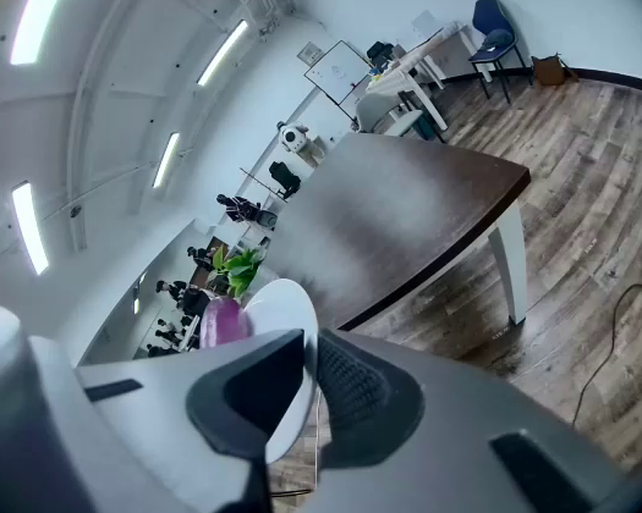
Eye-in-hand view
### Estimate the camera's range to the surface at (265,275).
approx. 55.8 cm

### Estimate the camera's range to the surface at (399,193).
approx. 34.1 cm

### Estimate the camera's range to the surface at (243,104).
approx. 305.5 cm

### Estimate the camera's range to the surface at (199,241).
approx. 480.9 cm

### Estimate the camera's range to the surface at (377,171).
approx. 46.7 cm

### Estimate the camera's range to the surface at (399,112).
approx. 231.5 cm

